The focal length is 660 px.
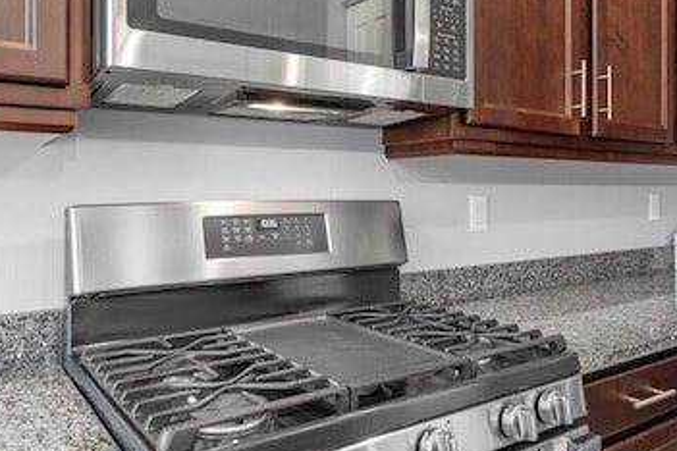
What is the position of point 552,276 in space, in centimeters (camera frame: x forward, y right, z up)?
(216, 72, -17)

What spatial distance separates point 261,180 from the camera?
163 cm

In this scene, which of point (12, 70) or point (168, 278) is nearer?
point (12, 70)

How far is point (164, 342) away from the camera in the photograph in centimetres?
140

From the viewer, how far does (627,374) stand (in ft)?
4.67

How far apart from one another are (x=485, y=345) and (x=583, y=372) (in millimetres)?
228

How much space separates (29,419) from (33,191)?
1.58 ft

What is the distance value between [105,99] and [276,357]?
0.58 metres

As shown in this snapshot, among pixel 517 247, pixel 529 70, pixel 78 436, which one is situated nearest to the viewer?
pixel 78 436

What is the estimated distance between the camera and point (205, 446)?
2.92ft

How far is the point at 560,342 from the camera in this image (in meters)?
1.27

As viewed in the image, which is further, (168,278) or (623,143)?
(623,143)

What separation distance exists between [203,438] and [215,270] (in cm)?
61

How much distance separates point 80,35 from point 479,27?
87cm

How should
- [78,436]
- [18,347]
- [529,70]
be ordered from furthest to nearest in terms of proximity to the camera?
[529,70], [18,347], [78,436]

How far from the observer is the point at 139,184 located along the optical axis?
58.7 inches

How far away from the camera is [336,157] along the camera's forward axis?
173cm

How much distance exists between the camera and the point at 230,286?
151cm

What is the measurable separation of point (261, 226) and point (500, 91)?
662mm

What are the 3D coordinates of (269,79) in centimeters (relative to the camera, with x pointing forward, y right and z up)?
(123, -12, 27)

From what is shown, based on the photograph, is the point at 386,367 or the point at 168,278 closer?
the point at 386,367

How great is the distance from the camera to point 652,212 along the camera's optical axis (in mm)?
2512

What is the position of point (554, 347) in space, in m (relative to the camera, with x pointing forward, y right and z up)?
(1.27, 0.43, -0.24)
